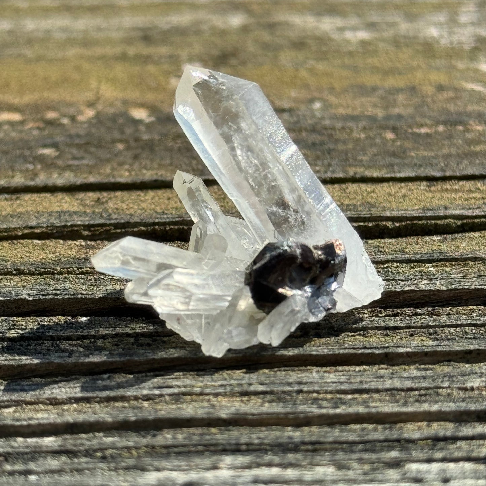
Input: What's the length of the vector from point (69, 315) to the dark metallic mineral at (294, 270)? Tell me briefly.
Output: Estimated: 1.2 inches.
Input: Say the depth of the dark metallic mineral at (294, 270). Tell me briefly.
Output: Around 3.4 inches.
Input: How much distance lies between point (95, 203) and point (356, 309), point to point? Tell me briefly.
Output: Around 1.8 inches.
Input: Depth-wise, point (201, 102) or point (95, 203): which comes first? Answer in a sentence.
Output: It's point (201, 102).
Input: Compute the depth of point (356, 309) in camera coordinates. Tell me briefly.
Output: Approximately 3.6 inches.
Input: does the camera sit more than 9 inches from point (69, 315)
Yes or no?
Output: no
